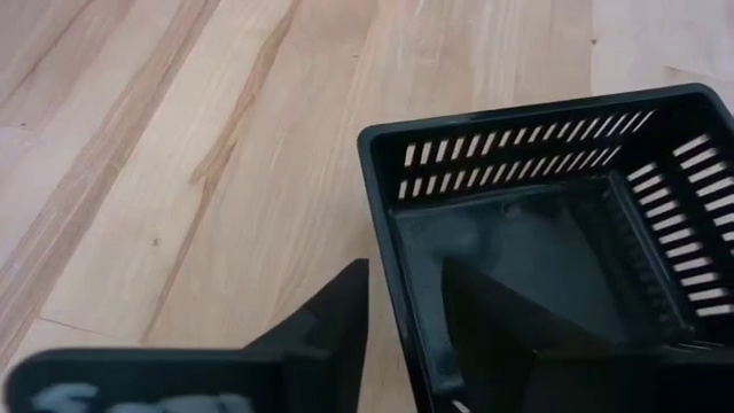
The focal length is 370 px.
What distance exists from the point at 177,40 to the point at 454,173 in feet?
0.566

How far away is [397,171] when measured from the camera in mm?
152

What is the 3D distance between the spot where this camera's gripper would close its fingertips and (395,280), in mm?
7

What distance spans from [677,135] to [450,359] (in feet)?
0.458

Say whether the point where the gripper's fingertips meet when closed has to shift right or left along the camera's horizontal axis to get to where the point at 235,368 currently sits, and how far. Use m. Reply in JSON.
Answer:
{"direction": "left", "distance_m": 0.023}

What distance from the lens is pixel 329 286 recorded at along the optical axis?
8.5 centimetres

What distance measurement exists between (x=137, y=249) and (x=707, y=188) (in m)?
0.246

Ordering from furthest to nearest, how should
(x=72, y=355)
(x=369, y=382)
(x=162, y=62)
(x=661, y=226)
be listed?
(x=162, y=62) > (x=661, y=226) > (x=369, y=382) > (x=72, y=355)

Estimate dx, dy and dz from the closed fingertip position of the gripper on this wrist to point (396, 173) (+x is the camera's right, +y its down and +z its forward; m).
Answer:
(0.001, -0.033, 0.043)

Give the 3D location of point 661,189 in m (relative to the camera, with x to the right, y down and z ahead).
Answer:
(0.137, -0.009, 0.172)

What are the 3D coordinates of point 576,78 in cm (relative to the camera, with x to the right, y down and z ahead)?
(12.5, -7.8, 22.1)

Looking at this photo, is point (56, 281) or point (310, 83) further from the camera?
point (310, 83)

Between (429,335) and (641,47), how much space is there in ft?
0.757

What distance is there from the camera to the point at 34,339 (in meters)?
0.146

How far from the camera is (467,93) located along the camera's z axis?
0.210m

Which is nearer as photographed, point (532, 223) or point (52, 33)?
point (532, 223)

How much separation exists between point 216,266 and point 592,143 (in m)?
0.178

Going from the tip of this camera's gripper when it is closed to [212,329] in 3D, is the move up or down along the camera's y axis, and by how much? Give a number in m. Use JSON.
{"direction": "down", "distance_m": 0.031}

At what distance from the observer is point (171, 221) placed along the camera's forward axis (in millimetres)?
168

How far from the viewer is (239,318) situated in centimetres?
15.5

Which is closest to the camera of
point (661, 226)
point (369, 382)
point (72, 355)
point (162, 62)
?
point (72, 355)

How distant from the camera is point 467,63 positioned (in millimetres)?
219

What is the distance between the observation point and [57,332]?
0.147m

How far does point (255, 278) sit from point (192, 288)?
26 millimetres

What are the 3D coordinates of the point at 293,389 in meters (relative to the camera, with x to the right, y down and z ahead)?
(-0.008, 0.018, 0.037)

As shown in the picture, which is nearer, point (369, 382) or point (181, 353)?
point (181, 353)

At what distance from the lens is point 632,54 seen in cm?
23.3
